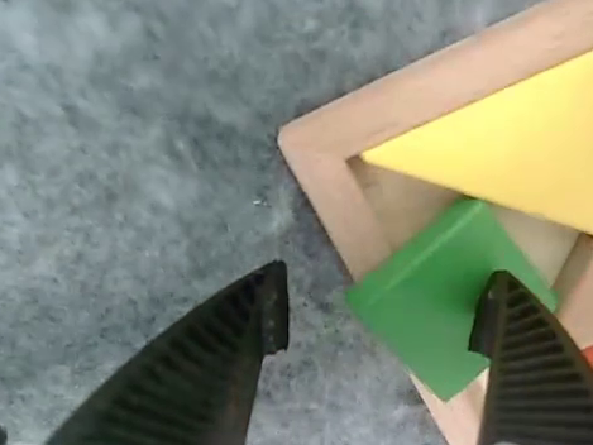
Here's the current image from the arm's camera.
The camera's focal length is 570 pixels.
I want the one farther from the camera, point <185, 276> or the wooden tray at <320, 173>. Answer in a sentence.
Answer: Given point <185, 276> and the wooden tray at <320, 173>, the farther one from the lens is point <185, 276>.
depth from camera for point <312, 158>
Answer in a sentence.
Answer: Point <312, 158> lies at roughly 11.8 cm from the camera.
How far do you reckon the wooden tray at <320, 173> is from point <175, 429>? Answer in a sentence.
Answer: The real-world distance between the wooden tray at <320, 173> and point <175, 429> is approximately 5.7 cm.
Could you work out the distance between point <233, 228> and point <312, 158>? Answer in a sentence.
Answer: The Euclidean distance from point <233, 228> to point <312, 158> measures 3.0 cm.
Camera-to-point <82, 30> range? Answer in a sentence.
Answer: Point <82, 30> is at a depth of 11.7 cm.
